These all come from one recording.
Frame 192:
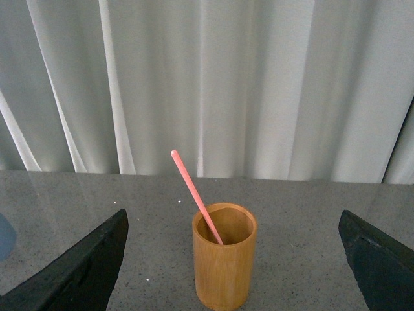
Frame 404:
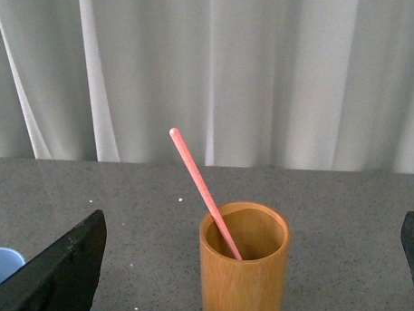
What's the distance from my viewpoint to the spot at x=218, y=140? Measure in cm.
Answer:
Roughly 62.1 cm.
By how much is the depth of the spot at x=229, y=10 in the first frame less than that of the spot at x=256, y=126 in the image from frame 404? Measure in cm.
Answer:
15.5 cm.
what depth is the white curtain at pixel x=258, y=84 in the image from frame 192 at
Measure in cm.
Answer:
Roughly 54.4 cm.
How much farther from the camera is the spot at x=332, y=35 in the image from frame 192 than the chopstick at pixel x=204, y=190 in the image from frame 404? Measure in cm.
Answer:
14.5 cm.
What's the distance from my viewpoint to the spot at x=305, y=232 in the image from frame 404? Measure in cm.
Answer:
Roughly 50.5 cm.
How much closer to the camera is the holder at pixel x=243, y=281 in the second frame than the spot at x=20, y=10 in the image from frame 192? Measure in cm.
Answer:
19.2 cm.
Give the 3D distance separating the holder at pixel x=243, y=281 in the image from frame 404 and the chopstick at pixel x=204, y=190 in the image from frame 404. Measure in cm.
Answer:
Roughly 8.5 cm.
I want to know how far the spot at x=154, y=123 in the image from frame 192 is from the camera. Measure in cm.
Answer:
Roughly 59.3 cm.
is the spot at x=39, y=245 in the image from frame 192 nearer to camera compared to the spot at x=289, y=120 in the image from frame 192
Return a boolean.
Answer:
True
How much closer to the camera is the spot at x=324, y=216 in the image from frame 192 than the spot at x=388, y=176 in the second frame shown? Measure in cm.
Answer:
9.0 cm.
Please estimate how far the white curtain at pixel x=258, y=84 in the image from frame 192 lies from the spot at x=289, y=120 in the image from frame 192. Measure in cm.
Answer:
Roughly 10.0 cm.
